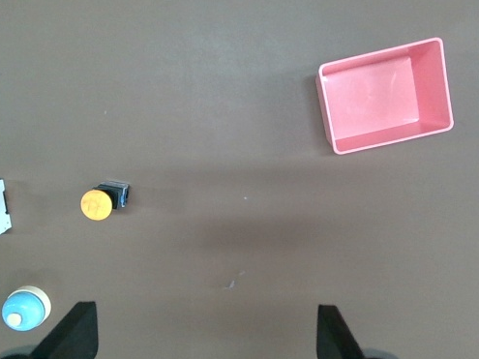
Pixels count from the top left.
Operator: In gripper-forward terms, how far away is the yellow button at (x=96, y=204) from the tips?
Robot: around 30.2cm
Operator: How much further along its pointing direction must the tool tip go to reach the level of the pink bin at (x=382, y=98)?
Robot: around 35.7cm
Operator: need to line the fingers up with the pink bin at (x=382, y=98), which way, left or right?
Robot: right
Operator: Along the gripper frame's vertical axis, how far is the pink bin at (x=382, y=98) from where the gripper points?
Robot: 12.7cm up
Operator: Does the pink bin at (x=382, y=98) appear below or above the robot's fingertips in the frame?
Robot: above
